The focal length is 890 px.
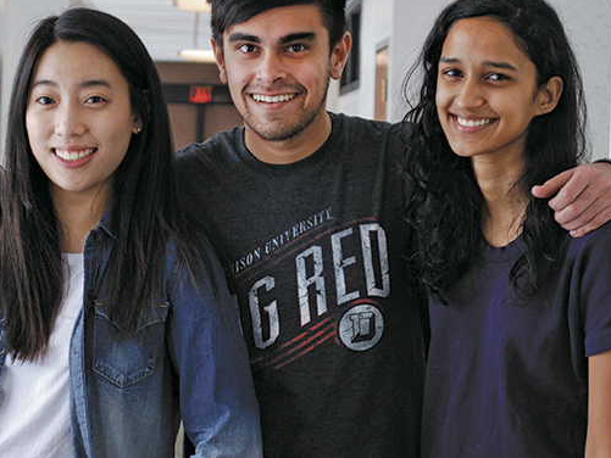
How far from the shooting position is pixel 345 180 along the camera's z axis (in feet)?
5.23

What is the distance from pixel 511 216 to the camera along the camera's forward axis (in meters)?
1.43

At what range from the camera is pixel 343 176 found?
1.60 metres

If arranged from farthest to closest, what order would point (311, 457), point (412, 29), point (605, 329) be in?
point (412, 29) → point (311, 457) → point (605, 329)

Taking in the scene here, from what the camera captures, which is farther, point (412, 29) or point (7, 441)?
point (412, 29)

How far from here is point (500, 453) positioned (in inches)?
53.2

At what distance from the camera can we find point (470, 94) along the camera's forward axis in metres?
1.41

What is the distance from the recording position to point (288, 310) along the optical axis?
152 cm

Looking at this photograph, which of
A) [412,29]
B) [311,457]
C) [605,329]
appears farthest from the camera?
[412,29]

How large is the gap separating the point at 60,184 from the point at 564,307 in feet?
2.57

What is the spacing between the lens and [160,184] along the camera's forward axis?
1.44 meters

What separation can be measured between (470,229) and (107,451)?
0.67 m

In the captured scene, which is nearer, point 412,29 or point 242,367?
point 242,367

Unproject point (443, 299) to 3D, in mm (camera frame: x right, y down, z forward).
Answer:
(222, 113, 1459)

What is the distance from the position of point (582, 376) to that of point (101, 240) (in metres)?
0.75

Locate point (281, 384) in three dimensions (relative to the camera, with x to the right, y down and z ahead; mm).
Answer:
(-42, 262, 1507)

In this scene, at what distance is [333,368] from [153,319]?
33 cm

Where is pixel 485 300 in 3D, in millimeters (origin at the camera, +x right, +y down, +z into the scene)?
(280, 111, 1405)

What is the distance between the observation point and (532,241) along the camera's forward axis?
1348 millimetres

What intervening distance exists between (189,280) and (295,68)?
45 cm

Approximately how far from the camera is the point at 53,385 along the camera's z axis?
4.34 feet

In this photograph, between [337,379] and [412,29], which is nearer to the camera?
[337,379]

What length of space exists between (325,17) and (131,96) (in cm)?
41
